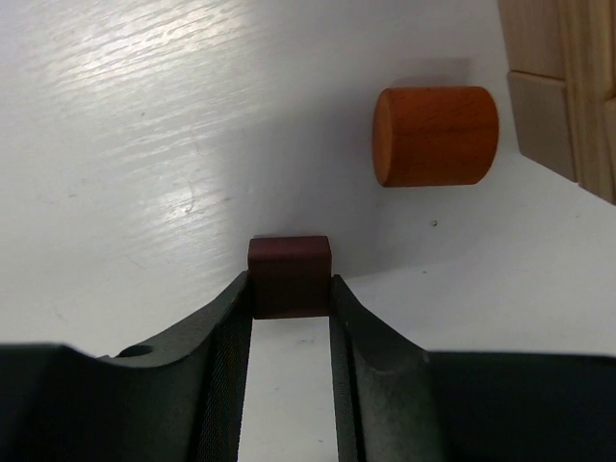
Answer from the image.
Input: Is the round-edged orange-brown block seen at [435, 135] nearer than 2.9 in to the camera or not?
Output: no
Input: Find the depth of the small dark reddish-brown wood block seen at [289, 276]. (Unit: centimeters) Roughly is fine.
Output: 13
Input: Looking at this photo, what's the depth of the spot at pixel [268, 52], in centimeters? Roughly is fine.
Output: 11
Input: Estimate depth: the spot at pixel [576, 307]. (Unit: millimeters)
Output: 168
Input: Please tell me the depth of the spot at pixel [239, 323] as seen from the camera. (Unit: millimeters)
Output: 91
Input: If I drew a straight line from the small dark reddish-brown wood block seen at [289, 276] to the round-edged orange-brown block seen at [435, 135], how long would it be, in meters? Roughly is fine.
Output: 0.07
